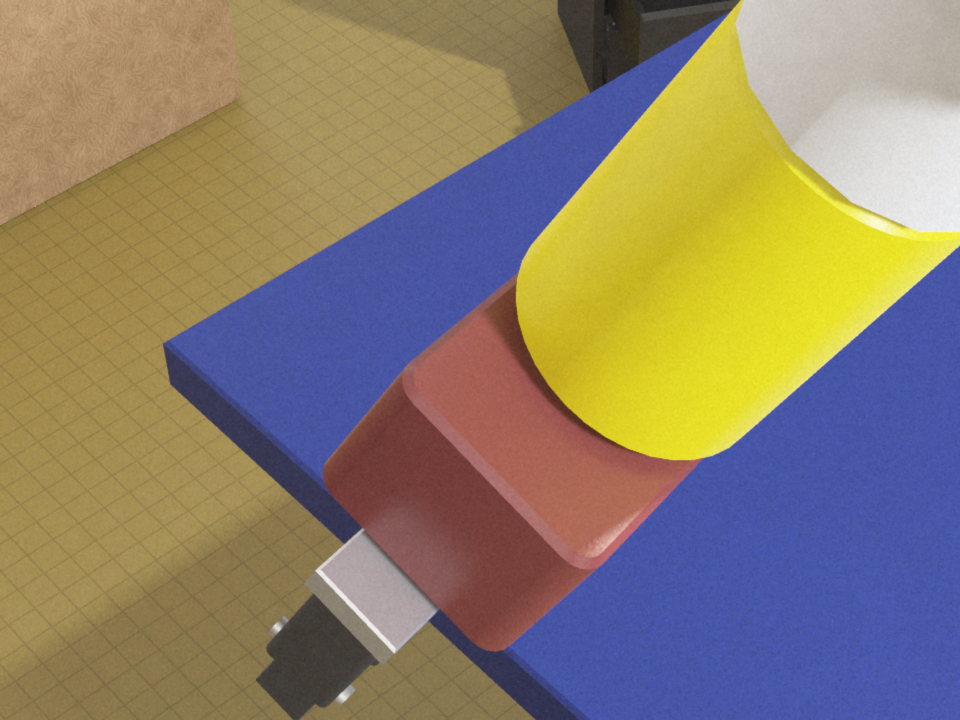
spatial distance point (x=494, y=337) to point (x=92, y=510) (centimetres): 149
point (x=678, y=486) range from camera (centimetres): 85
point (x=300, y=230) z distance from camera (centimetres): 203
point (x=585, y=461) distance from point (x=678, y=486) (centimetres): 51
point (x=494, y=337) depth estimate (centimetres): 34
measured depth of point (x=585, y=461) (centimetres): 34
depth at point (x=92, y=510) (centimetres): 179
